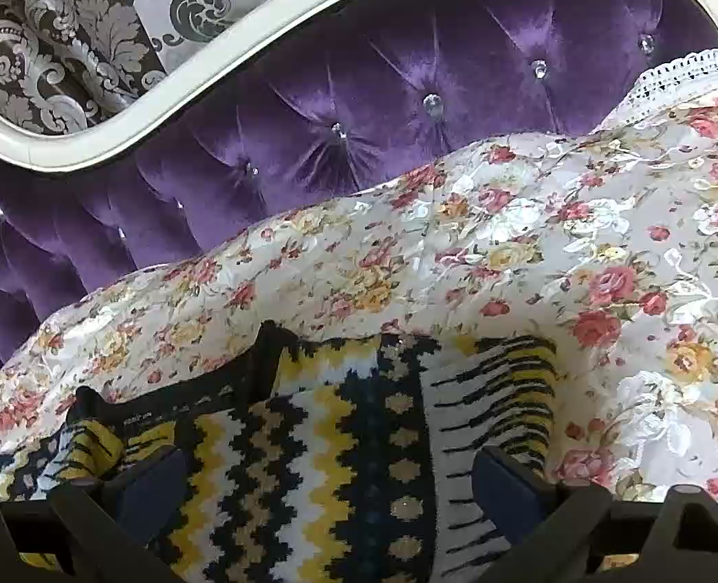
Is the spot at <205, 372> more remote from the camera than the spot at <367, 217>?

nope

Is the spot at <189, 247> more remote from the camera than the spot at <144, 429>?

yep

Is the spot at <567, 213> more remote from the camera than the spot at <236, 328>?

nope

Tell me how far into the scene the spot at <350, 92> sits, measured from the camera. A rough figure will do.

The depth is 16 in.

distance the spot at <567, 213> and the spot at <189, 247>
A rough figure will do.

It comes to 15 in.

What's the distance between the spot at <350, 92> and the spot at <367, 217>? A rough figure will do.

approx 4 in

